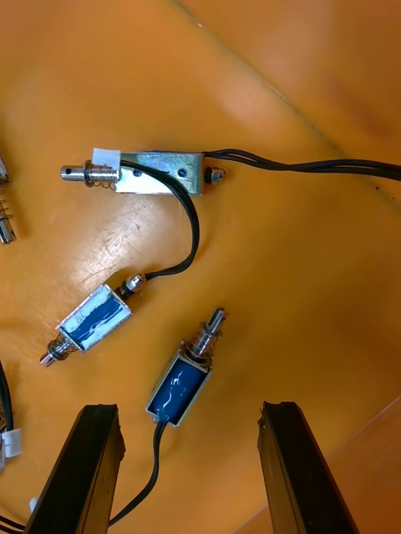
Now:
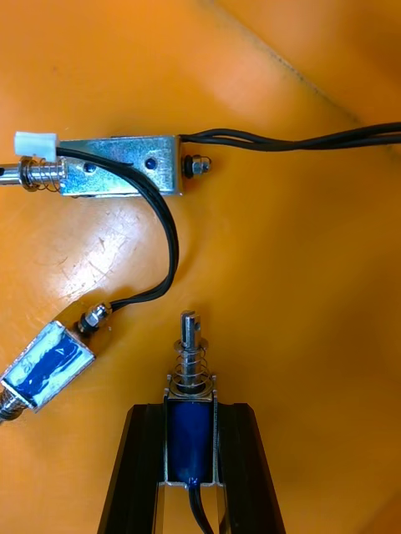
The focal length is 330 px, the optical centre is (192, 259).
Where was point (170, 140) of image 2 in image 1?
[196, 157]
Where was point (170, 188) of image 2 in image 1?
[195, 191]
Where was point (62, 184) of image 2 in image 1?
[115, 184]
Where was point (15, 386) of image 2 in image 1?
[69, 333]
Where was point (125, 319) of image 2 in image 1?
[153, 288]
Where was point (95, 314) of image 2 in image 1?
[133, 282]
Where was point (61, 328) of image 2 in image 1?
[108, 290]
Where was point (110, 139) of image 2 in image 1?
[153, 153]
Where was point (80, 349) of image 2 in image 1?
[121, 306]
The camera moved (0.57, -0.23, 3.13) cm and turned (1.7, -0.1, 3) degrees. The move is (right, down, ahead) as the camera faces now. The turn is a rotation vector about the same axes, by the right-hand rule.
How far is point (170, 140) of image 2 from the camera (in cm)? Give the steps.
Match in image 1: (196, 157)
Lens distortion: small
With the camera's turn undone = (196, 157) rotated by (-1.7, 0.1, -3) degrees = (191, 168)
Shift in y = 168 − 140 = 28 px
Pixels from centre = 168 − 259 = -91 px
Depth = (focal length × move down − pixels from centre × move ahead) ÷ shift = (330 × (-0.23) − (-91) × 3.13) ÷ 28 = (-75.9 − (-284.83)) ÷ 28 = 208.93 ÷ 28 = 7.5 cm
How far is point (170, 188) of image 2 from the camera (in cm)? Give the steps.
Match in image 1: (195, 191)
Lens distortion: small
With the camera's turn undone = (195, 191) rotated by (-1.7, 0.1, -3) degrees = (192, 201)
Shift in x = 192 − 170 = 22 px
Pixels from centre = 192 − 192 = 0 px
Depth = (focal length × move right − pixels from centre × move ahead) ÷ shift = (330 × 0.57 − 0 × 3.13) ÷ 22 = (188.1 − 0) ÷ 22 = 188.1 ÷ 22 = 8.5 cm
